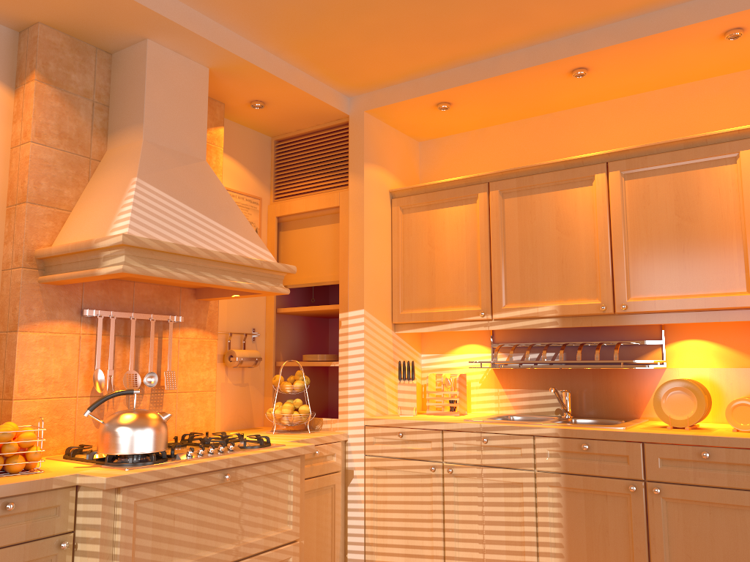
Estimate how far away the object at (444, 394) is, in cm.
355.2
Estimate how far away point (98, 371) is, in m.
2.659
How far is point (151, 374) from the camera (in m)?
2.877
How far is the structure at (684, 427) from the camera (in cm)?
276.8
